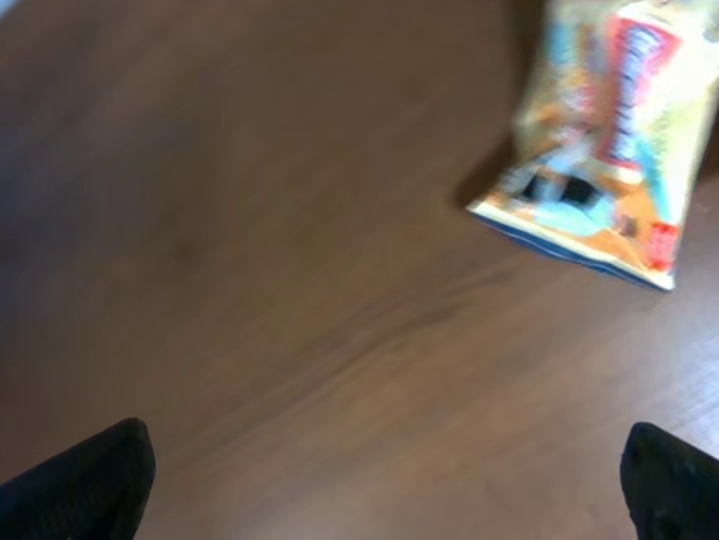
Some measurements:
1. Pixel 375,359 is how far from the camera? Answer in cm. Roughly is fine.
It's about 37 cm away.
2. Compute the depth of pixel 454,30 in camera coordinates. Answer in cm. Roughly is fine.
35 cm.
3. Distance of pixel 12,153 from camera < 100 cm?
Yep.
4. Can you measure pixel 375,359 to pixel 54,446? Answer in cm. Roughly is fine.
They're about 31 cm apart.
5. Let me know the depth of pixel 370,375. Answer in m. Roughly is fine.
Its depth is about 0.38 m.
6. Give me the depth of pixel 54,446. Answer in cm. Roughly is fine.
I'd estimate 45 cm.
